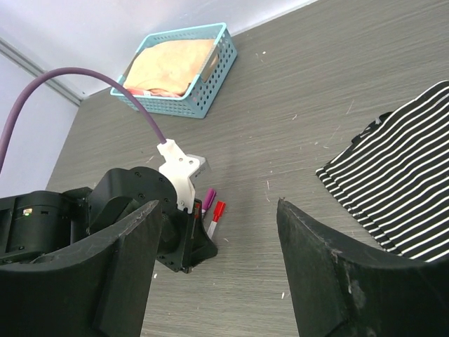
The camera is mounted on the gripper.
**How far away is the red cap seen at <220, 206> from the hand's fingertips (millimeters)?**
331 millimeters

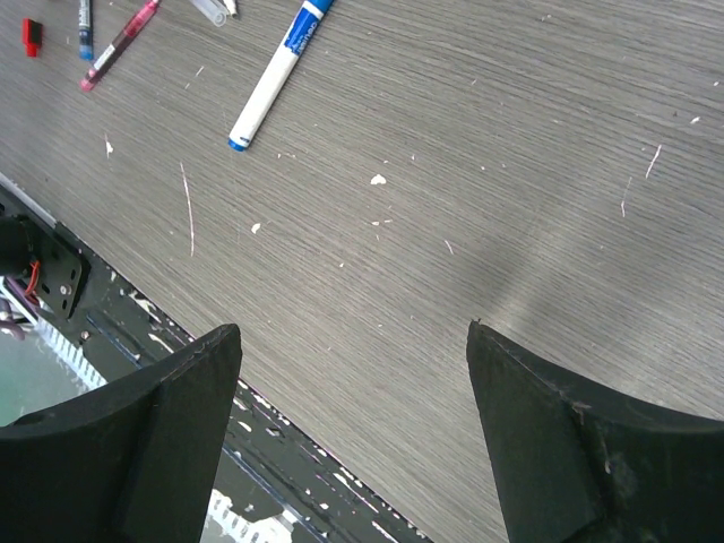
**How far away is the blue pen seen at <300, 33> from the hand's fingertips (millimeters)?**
236 millimeters

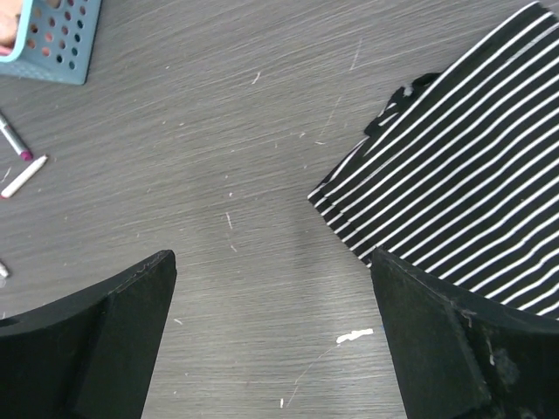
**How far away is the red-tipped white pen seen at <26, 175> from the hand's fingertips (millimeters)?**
390 millimeters

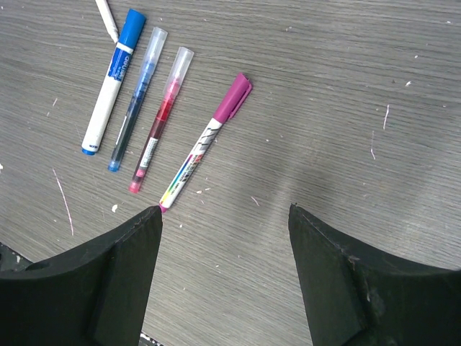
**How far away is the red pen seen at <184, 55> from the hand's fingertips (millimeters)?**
153 millimeters

